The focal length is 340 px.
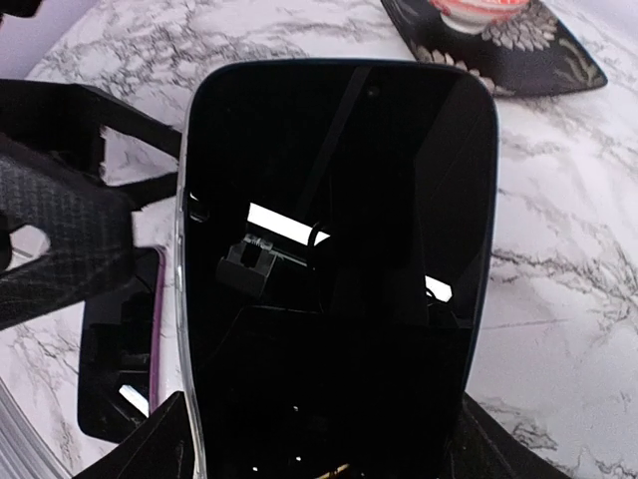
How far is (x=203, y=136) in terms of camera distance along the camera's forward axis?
85 millimetres

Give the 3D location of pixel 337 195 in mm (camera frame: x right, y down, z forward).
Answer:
(7, -10, 86)

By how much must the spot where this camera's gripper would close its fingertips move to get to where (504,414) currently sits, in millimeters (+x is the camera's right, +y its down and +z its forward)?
(118, 58, 75)

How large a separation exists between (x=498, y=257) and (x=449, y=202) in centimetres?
15.3

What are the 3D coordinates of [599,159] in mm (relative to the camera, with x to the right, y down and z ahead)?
(247, -66, 217)

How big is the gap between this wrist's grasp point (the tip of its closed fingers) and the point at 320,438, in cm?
0.9

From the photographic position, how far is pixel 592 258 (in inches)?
7.54

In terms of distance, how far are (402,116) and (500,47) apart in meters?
0.28

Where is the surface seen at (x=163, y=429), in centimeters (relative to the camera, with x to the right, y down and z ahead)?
(-3.6, 4.8, 7.1)

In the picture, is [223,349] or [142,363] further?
[142,363]

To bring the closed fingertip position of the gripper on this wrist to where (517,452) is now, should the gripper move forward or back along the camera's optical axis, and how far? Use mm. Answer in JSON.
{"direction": "back", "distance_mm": 38}

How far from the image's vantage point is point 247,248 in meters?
0.09

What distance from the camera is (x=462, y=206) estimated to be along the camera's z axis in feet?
0.27

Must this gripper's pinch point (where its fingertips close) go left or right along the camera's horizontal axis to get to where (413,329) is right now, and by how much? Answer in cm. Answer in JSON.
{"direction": "right", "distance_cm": 2.5}

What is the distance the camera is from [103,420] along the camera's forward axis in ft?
0.62

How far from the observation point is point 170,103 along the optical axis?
0.30 metres

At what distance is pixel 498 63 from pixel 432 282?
0.28 metres

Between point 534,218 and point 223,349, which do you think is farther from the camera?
point 534,218

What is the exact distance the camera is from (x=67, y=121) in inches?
4.82

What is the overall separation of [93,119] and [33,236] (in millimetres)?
242

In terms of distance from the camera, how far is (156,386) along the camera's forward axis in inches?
7.93

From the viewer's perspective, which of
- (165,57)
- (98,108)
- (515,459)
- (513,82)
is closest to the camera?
(515,459)

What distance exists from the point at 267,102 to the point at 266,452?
0.10 metres

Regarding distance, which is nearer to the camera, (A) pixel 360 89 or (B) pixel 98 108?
(A) pixel 360 89

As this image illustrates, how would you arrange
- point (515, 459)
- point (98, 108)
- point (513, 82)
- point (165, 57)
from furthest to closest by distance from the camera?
point (165, 57) → point (513, 82) → point (98, 108) → point (515, 459)

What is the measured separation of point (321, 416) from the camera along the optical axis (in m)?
0.09

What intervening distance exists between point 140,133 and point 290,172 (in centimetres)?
8.5
